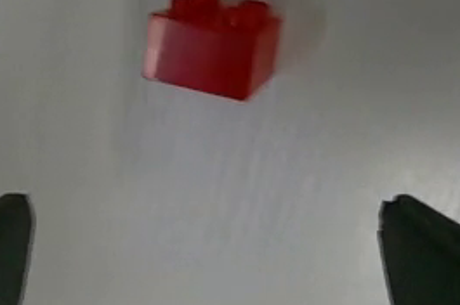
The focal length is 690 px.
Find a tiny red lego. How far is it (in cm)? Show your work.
Location: (209, 45)
Edge pixels: (147, 31), (275, 55)
Size in pixels = √((275 − 147)² + (55 − 31)²) = 130 px
True size ≈ 3.8 cm
Distance = focal length × true size / size in pixels = 690 × 3.8 / 130 = 20.2 cm
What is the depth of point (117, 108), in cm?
23.4
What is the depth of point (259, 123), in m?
0.219
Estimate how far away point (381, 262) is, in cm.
21.8
